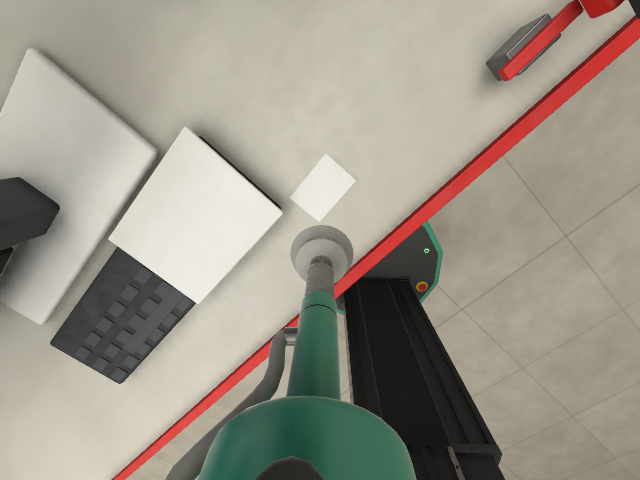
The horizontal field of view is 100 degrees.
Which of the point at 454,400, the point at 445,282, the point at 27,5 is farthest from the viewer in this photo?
the point at 445,282

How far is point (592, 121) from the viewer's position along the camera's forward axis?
3.617 feet

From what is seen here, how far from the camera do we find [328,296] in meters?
0.129

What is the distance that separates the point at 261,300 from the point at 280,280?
0.065m

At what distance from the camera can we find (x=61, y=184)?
0.461 m

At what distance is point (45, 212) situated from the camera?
17.85 inches

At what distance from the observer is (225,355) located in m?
0.620

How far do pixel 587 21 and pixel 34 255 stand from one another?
0.993 meters

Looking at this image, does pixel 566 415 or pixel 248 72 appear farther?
pixel 566 415

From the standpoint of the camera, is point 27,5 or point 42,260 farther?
point 42,260

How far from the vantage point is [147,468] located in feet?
6.893

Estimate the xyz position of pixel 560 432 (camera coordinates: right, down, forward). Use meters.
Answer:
(1.629, 1.304, 1.807)

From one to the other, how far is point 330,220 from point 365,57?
0.257 meters

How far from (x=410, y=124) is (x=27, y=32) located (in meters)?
0.592

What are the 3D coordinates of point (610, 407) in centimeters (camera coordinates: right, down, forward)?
(185.8, 107.1, 170.6)

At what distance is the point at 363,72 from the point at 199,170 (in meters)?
0.296

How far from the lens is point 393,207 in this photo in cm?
47.7

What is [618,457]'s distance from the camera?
1885 millimetres

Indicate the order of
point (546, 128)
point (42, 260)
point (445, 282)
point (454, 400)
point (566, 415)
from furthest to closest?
1. point (566, 415)
2. point (445, 282)
3. point (546, 128)
4. point (454, 400)
5. point (42, 260)

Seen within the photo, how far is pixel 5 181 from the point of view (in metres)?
0.435

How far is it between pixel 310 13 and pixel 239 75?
0.436ft

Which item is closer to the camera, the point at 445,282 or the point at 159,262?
the point at 159,262

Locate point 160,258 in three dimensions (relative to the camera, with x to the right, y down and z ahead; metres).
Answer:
(-0.293, 0.034, 0.490)
